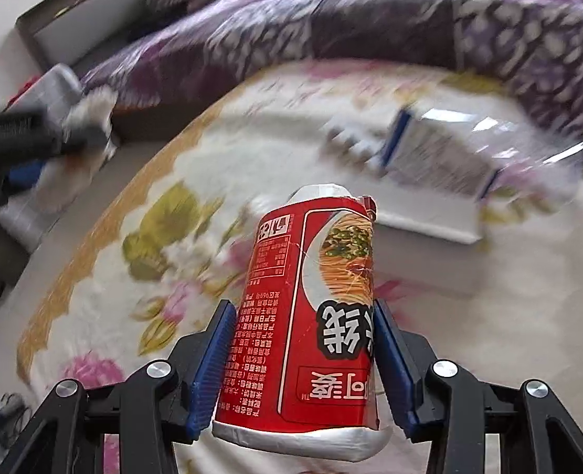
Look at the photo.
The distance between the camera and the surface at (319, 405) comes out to 8.2cm.
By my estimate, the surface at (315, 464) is 16.9cm from the camera.
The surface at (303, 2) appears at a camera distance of 52.5cm.
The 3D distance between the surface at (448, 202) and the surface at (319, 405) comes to 18.2cm.
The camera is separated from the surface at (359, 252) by 10.8cm.
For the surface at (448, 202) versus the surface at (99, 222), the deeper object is the surface at (99, 222).
